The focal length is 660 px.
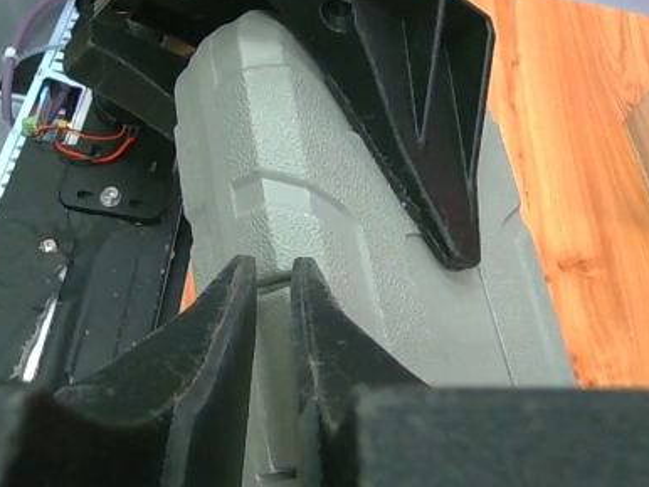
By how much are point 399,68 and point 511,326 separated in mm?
82

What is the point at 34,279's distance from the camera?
1.323 feet

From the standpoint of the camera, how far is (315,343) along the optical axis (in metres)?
0.095

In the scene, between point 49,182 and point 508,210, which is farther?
point 49,182

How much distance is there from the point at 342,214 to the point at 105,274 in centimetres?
29.5

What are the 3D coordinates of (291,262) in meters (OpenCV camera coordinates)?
(-0.007, 0.004, 0.148)

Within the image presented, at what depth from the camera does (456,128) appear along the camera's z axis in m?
0.196

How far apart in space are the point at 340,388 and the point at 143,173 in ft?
1.316

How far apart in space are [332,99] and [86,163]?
0.319m

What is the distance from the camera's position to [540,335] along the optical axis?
20.3cm

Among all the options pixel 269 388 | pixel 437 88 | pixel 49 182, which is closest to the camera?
pixel 269 388

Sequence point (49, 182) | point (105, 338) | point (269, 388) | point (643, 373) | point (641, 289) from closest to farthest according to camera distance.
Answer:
point (269, 388) < point (105, 338) < point (49, 182) < point (643, 373) < point (641, 289)

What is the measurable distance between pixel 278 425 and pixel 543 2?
2.084 ft

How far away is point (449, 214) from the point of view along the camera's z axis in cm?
18.3

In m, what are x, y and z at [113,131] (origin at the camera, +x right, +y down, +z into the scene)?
(-0.152, -0.081, 0.461)

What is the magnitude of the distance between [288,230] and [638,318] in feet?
1.372

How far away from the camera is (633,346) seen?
477mm

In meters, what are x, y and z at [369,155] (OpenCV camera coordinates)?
(0.012, -0.024, 0.178)

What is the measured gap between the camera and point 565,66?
613mm

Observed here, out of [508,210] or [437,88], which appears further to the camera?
[508,210]

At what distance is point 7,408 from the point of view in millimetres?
34

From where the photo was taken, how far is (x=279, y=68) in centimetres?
16.6

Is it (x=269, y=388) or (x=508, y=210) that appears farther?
(x=508, y=210)
